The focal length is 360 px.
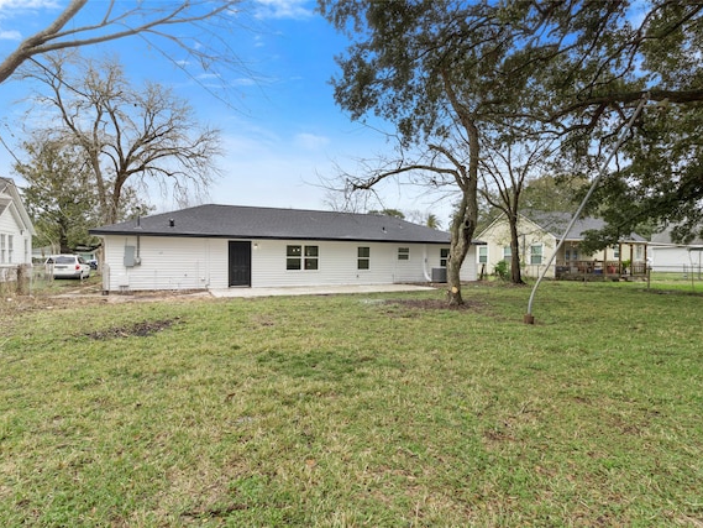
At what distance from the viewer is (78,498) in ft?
6.70

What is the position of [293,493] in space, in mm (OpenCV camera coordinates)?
(-337, 1335, 2110)

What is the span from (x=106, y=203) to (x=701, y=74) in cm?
2477

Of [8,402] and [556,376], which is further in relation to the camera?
[556,376]

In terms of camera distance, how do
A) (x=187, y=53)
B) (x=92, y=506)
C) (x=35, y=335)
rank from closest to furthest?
(x=92, y=506)
(x=187, y=53)
(x=35, y=335)

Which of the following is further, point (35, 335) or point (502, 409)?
point (35, 335)

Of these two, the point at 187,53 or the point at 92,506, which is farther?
the point at 187,53

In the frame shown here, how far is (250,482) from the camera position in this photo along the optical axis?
2.20 m

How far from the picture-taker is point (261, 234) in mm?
14361

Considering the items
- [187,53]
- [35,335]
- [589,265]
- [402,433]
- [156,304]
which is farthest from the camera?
[589,265]

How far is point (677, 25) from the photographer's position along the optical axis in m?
6.98

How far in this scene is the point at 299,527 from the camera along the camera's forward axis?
1.86 meters

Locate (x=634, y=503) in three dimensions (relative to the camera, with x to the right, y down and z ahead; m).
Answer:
(1.61, 1.36, 2.07)

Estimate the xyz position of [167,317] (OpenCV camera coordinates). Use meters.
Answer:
(-3.92, 1.13, 7.74)

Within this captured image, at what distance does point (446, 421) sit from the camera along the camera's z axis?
3040 millimetres

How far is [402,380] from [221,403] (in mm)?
1863

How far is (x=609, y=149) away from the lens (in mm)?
10068

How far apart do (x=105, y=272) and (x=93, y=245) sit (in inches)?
1188

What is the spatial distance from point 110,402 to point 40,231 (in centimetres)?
3616

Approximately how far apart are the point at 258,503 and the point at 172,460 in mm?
783

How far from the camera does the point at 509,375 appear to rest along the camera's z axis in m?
4.19

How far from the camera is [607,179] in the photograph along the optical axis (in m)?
11.8

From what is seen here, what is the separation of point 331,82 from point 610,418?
8.85 meters
